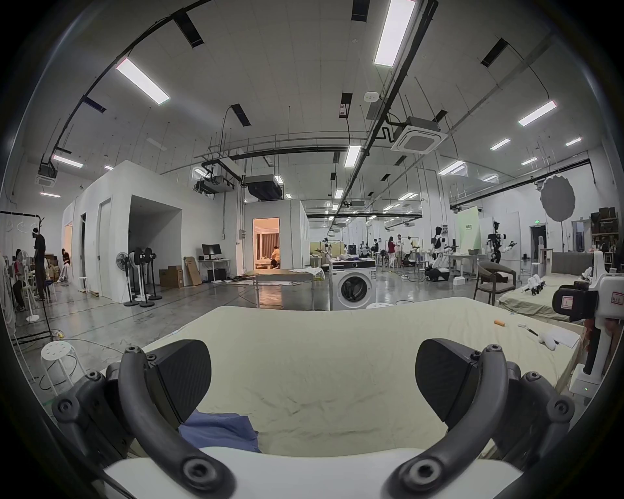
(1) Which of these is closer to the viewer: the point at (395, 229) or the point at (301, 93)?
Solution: The point at (301, 93)
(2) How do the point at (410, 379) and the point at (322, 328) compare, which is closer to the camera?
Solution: The point at (410, 379)
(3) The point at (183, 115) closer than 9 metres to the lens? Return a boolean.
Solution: True
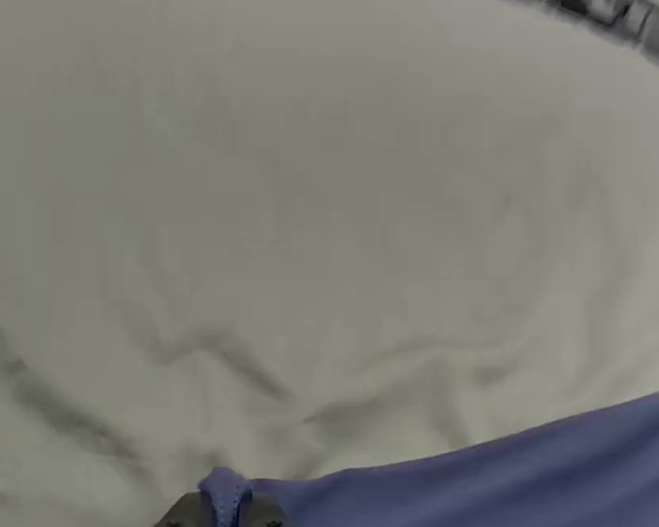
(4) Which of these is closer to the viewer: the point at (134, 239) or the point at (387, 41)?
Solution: The point at (134, 239)
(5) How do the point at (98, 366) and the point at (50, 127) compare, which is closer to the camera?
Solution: The point at (98, 366)
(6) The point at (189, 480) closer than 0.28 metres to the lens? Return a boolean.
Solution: True
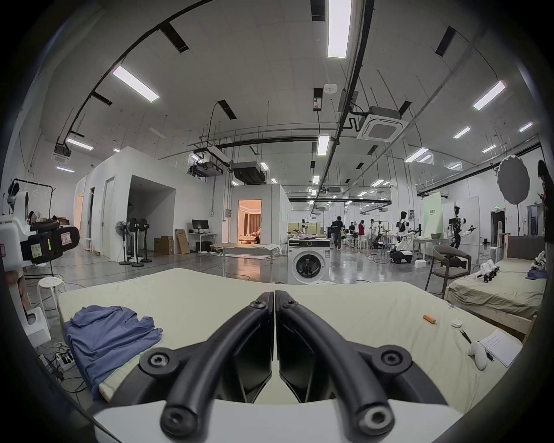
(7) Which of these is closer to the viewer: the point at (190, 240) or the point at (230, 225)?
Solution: The point at (190, 240)
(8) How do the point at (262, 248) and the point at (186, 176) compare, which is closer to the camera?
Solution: The point at (262, 248)
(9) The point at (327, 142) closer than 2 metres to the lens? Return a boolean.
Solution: False
